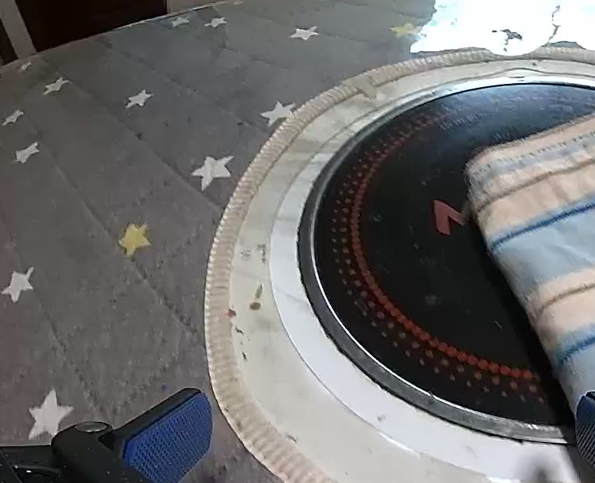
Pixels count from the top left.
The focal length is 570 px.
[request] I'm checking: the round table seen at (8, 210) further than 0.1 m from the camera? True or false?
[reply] true
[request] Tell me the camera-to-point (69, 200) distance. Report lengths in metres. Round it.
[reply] 0.34 m, roughly.
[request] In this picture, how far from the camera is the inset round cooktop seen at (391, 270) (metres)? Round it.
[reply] The camera is 0.24 m from the inset round cooktop seen at (391, 270).
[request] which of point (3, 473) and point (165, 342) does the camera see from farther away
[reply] Probably point (165, 342).
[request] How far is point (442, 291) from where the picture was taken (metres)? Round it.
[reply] 0.23 m, roughly.
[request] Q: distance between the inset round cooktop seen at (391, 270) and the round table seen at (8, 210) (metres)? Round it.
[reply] Roughly 0.27 m in a straight line.
